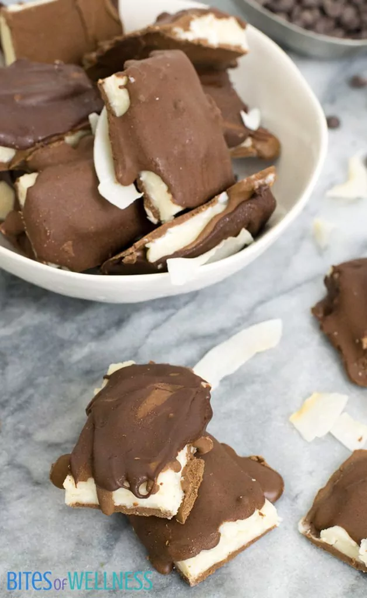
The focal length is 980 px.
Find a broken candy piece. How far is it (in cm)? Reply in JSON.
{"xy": [179, 142], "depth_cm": 30.5}
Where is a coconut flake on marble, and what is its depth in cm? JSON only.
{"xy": [238, 351], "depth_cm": 34.9}
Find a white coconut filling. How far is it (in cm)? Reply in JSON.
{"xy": [127, 497], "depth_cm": 29.0}
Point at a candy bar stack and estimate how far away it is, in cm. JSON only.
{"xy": [168, 471], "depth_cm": 28.6}
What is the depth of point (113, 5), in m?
0.350
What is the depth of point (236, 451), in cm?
33.0
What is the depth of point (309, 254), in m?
0.382
